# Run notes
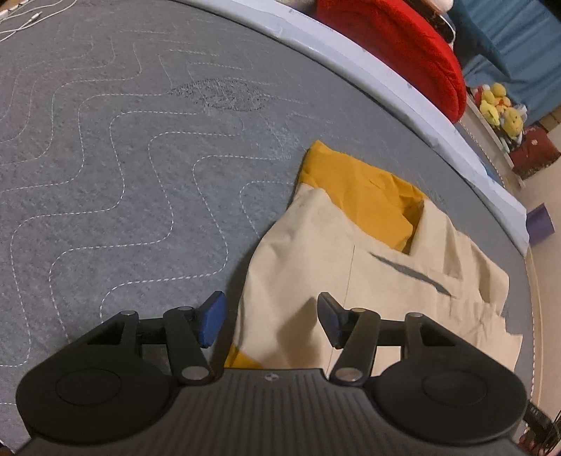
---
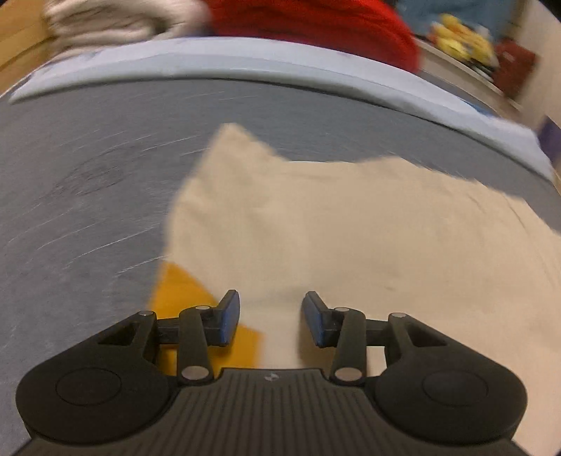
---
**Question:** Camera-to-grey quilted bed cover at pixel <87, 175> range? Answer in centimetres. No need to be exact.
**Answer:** 23 cm.

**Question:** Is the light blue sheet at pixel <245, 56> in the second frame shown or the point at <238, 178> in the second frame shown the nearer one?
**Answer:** The point at <238, 178> in the second frame shown.

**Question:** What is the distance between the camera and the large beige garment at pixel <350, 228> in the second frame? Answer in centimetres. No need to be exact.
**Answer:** 21 cm.

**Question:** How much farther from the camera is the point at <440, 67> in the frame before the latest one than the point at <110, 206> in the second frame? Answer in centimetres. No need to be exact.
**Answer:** 33 cm.

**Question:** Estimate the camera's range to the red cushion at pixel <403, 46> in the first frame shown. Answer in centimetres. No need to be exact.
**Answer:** 53 cm.

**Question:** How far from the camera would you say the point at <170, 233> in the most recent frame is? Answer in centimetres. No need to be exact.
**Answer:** 19 cm.

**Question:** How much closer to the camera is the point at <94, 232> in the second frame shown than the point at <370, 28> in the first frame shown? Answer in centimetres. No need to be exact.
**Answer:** 34 cm.

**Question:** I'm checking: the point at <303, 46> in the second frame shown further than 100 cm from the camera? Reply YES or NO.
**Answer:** NO.

